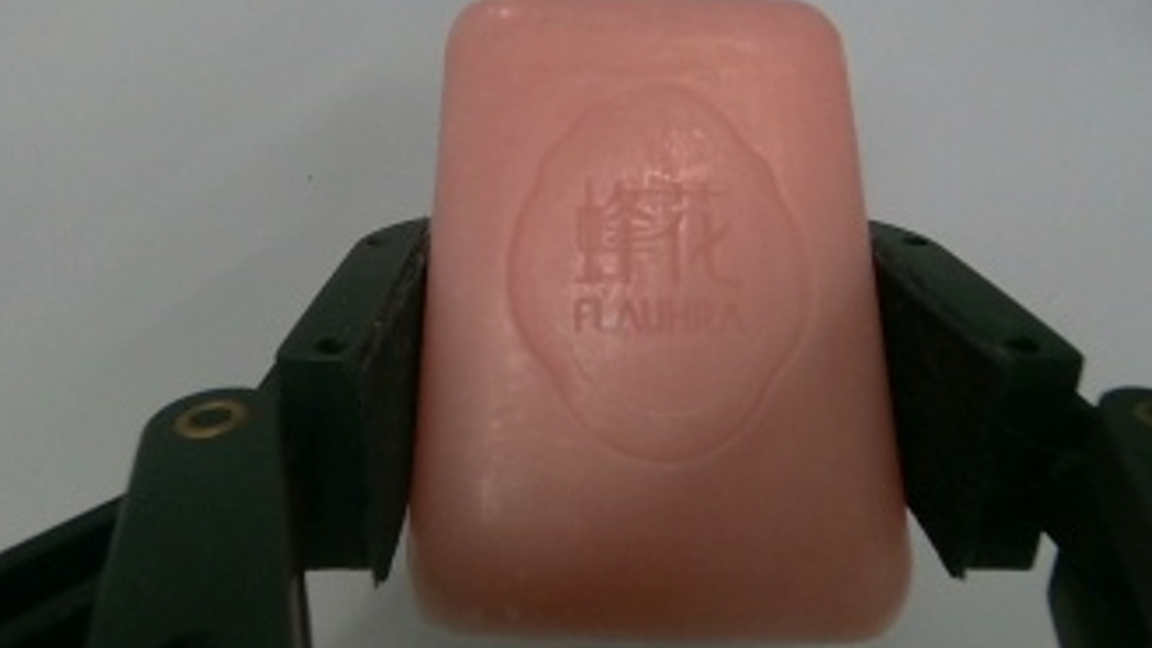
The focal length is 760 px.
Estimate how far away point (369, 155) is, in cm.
14.8
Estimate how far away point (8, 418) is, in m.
0.13
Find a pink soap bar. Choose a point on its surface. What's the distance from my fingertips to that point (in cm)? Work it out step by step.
Where the fingertips would meet: pixel (621, 282), depth ≈ 11.4 cm
Pink soap bar: pixel (656, 488), depth ≈ 7.6 cm
Ahead = object depth - fingertip depth = 7.6 - 11.4 = -3.8 cm
Right of the fingertips ≈ 0.0 cm
Down from the fingertips ≈ 1.8 cm
Distance = √(ahead² + right² + down²) = √((-3.8)² + 0.0² + 1.8²) = 4.2 cm
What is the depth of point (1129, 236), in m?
0.14
